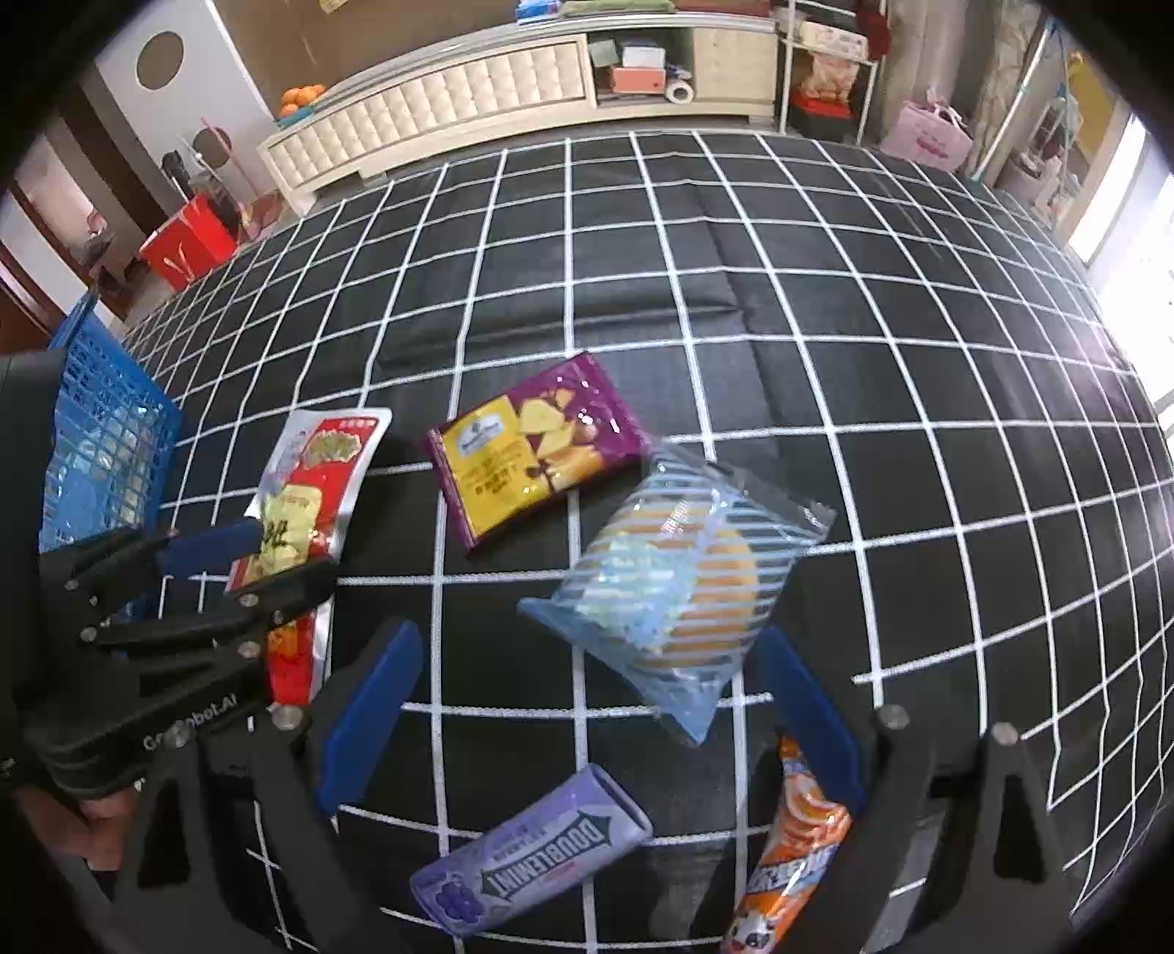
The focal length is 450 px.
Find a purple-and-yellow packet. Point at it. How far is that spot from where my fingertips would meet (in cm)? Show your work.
Where the fingertips would meet: at (592, 622), depth: about 12.9 cm
Purple-and-yellow packet: at (531, 452), depth: about 16.0 cm
Forward = object depth - fingertip depth = 16.0 - 12.9 = 3.1 cm
Right of the fingertips: about -2.2 cm
Down from the fingertips: about -5.3 cm
Total distance = sqrt(forward^2 + right^2 + down^2) = sqrt(3.1^2 + (-2.2)^2 + (-5.3)^2) = 6.5 cm
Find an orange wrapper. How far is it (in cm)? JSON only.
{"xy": [795, 843], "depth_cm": 8.9}
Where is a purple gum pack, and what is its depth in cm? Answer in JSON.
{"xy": [529, 851], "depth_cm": 10.1}
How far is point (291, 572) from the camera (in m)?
0.14
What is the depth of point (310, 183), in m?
1.08
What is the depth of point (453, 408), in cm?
18.5
